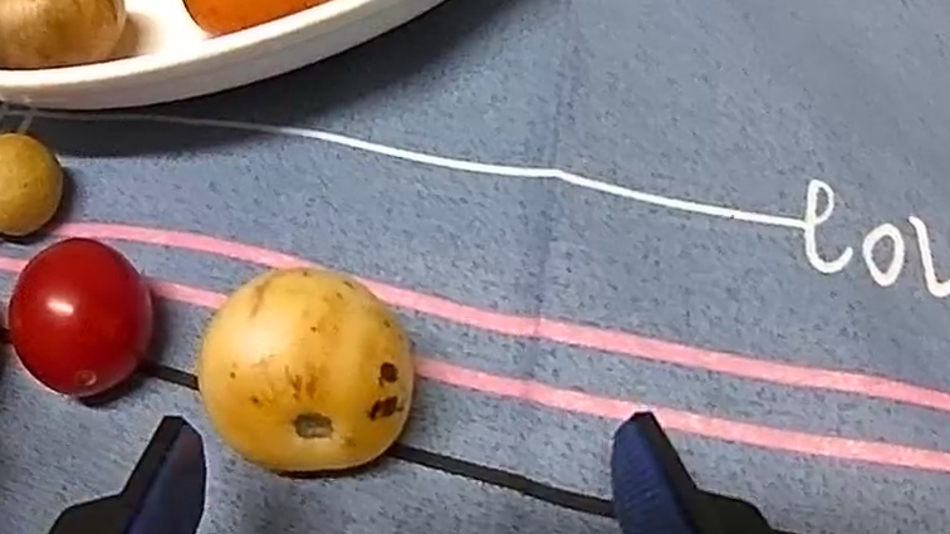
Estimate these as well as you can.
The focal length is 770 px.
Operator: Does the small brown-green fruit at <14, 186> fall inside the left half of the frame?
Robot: Yes
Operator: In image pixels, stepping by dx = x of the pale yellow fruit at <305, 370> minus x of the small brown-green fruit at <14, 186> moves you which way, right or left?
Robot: Right
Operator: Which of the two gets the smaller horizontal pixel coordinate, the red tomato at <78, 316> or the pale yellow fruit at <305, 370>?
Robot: The red tomato
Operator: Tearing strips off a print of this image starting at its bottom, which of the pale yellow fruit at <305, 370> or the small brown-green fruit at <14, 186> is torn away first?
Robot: The pale yellow fruit
